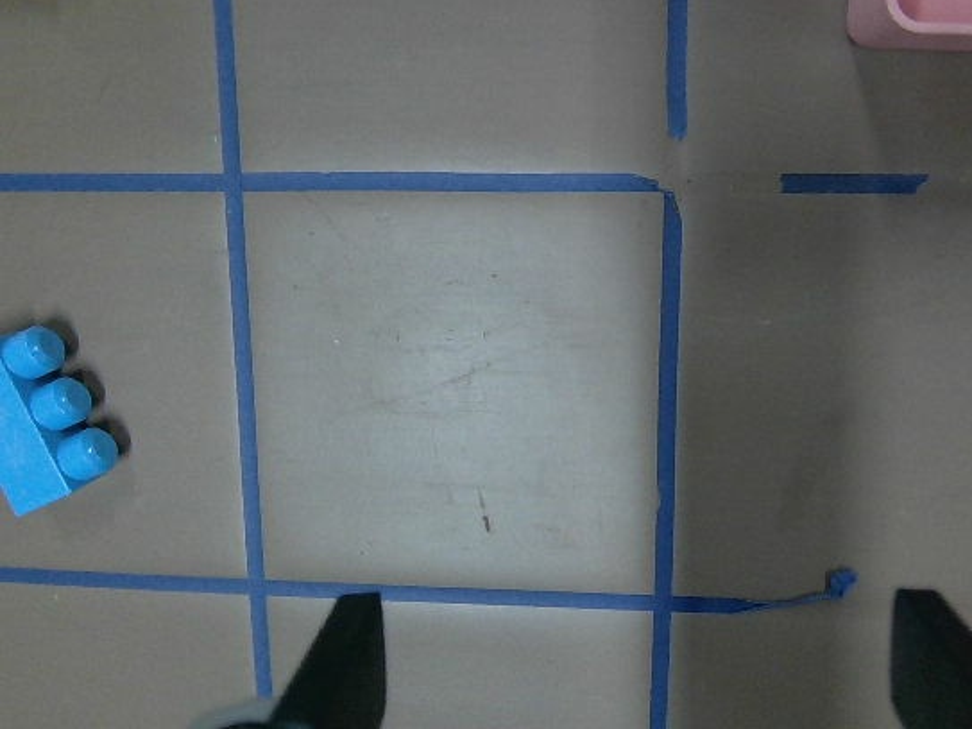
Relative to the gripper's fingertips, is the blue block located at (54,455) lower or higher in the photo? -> The blue block located at (54,455) is higher in the photo.
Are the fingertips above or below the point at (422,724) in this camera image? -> In the camera image, the fingertips are above the point at (422,724).
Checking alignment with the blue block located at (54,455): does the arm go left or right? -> I'd say left.
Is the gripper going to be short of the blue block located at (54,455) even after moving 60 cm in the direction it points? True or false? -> false
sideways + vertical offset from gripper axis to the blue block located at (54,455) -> The gripper should go 30.3 cm left and 6.1 cm down.
